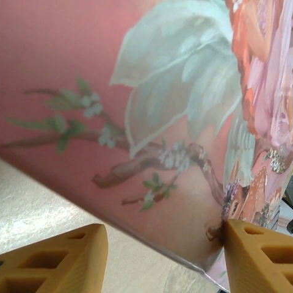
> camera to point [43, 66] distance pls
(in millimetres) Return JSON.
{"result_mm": 34}
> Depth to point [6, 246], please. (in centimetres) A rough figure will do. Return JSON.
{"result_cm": 12}
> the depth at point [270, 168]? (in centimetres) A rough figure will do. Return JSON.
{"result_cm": 12}
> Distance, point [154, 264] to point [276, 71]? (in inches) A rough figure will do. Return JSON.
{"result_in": 7}
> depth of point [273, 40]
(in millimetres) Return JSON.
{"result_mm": 80}
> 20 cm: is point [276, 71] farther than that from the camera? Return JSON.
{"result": false}
